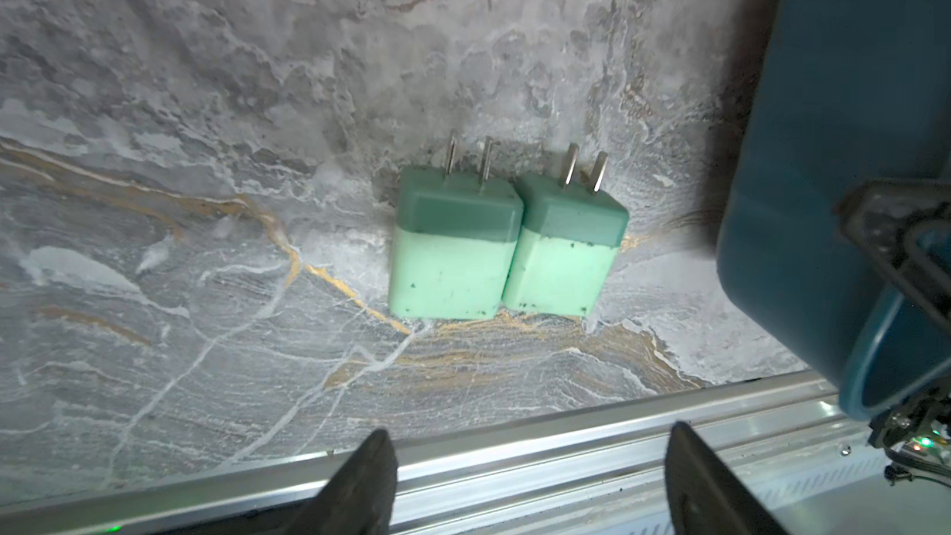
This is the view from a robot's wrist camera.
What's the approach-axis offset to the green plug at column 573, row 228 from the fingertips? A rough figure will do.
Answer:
About 0.06 m.
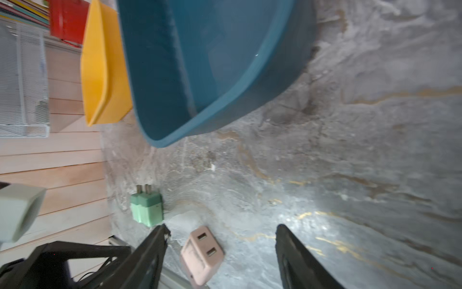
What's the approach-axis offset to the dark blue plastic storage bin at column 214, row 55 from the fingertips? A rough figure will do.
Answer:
About 0.13 m.
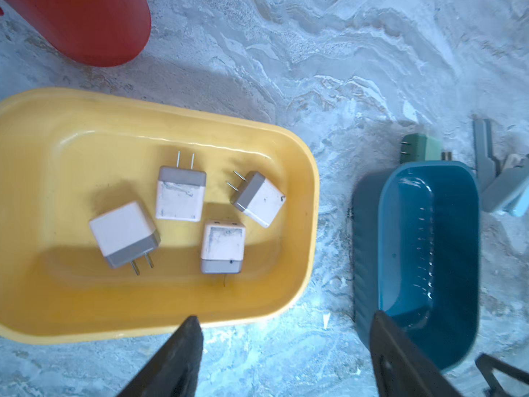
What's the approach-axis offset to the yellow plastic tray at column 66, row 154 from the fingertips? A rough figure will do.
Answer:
About 0.14 m.
